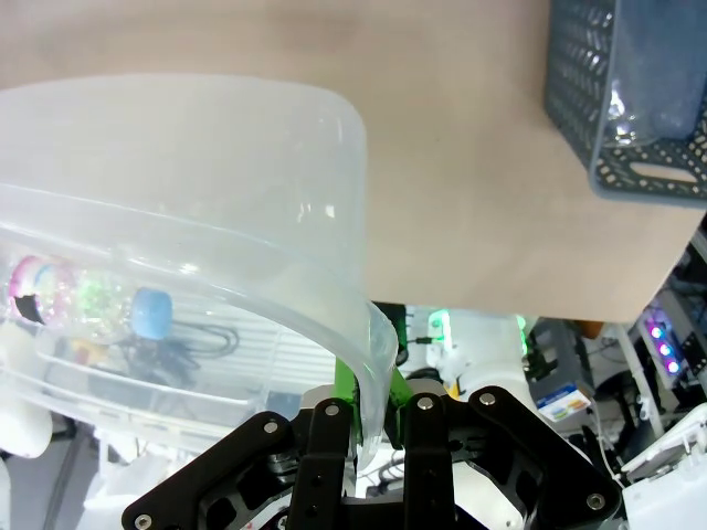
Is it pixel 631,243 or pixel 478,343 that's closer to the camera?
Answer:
pixel 631,243
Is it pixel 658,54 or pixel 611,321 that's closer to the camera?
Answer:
pixel 658,54
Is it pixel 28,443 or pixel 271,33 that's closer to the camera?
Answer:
pixel 271,33
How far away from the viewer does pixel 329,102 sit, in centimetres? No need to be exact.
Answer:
33
